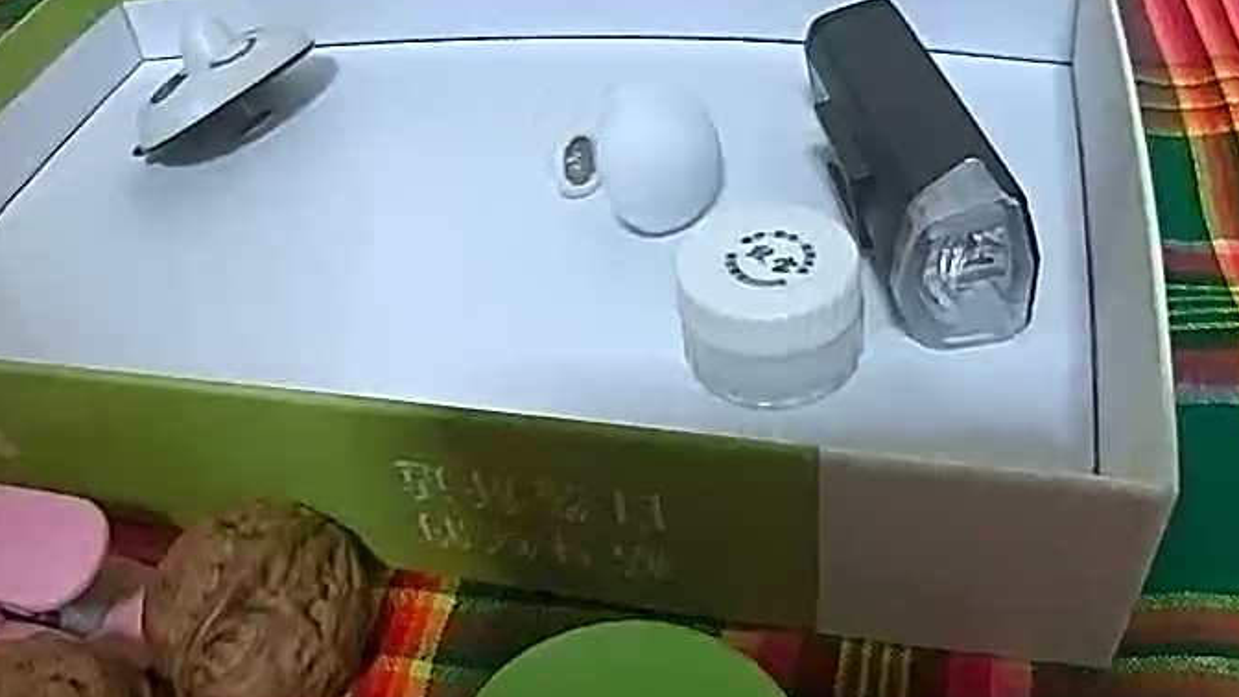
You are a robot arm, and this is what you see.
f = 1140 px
After swapping the positions of the grey-white hook at (x=214, y=93) and the white jar at (x=769, y=312) in an editor, which side of the grey-white hook at (x=214, y=93) is the white jar at (x=769, y=312) on, left or right? Answer: left
For someone facing the lens head-on, which arm, right or left, could reach the green box tray at (x=270, y=458) without crossing their body? Answer: right
To wedge a folded napkin into the gap between the white jar at (x=769, y=312) and the grey-white hook at (x=214, y=93), which side of the grey-white hook at (x=214, y=93) should it go against, from the camera's view: right or left? Answer: right
If you scatter-plot the objects' pixel coordinates on matplotlib's default y-up axes without inverting them, which of the white jar at (x=769, y=312) or the grey-white hook at (x=214, y=93) is plotted higher? Answer: the white jar
